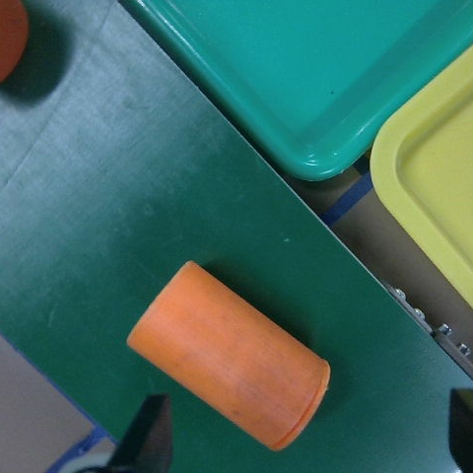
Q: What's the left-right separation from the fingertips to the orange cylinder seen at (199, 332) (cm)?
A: left: 4.2 cm
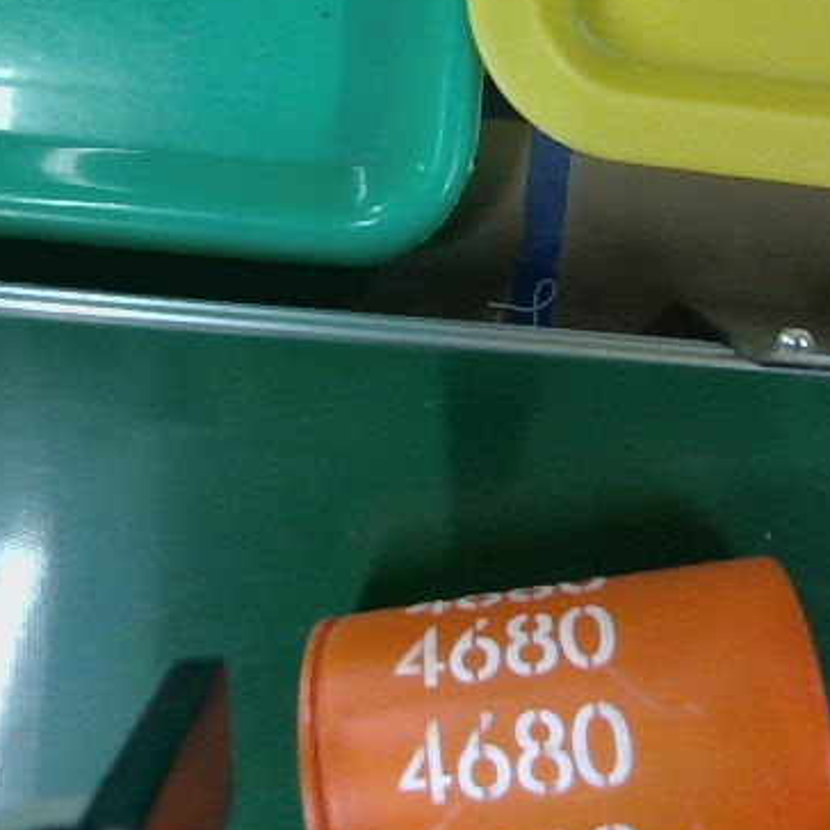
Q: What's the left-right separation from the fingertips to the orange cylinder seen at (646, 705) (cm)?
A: right: 1.3 cm
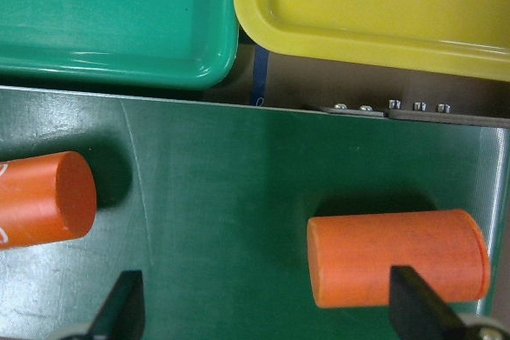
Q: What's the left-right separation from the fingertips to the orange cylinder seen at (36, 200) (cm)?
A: left: 10.6 cm
